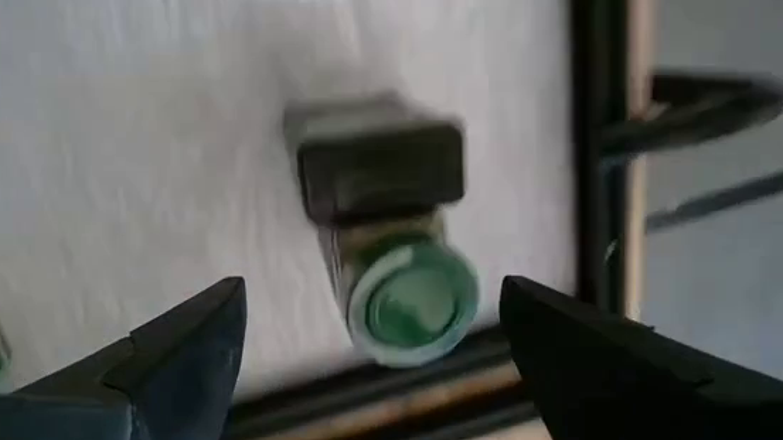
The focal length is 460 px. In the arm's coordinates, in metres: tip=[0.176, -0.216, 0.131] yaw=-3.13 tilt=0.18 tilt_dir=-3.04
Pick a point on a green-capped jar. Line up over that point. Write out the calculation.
Green-capped jar: pixel (408, 297)
Where the gripper would land: (341, 224)
Offset right in the image ≈ 0.018 m
Offset up in the image ≈ -0.018 m
Image right, in the arm's axes = (cos(yaw), sin(yaw)) = (cos(-3.13), sin(-3.13)) = (-1.000, -0.012)
Image up, in the arm's axes = (-sin(yaw), cos(yaw)) = (0.012, -1.000)
Move = offset right * image right + offset up * image up = 0.018 * (-1.000, -0.012) + (-0.018) * (0.012, -1.000) = (-0.018, 0.018) m
Target = tip + move = (0.176, -0.216) + (-0.018, 0.018) = (0.158, -0.198) m
Length of the move = sqrt((-0.018)^2 + 0.018^2) = 0.025 m
Lined up before moving (within 0.02 m)? 0.025 >= 0.02, so no
